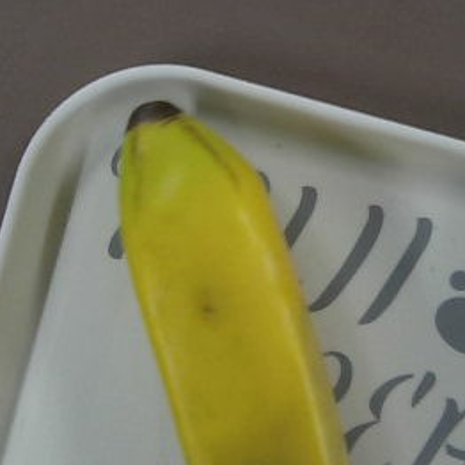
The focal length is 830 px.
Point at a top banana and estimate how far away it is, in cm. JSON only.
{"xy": [204, 247], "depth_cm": 16.1}
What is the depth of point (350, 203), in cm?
19.6
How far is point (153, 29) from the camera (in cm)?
20.0
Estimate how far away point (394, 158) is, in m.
0.20
